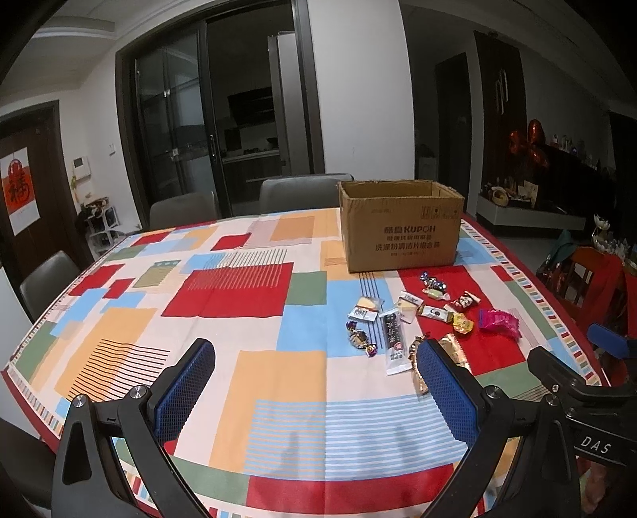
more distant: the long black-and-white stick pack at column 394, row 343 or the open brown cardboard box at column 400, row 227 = the open brown cardboard box
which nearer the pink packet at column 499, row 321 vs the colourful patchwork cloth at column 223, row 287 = the pink packet
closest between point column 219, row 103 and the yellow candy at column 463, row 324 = the yellow candy at column 463, row 324
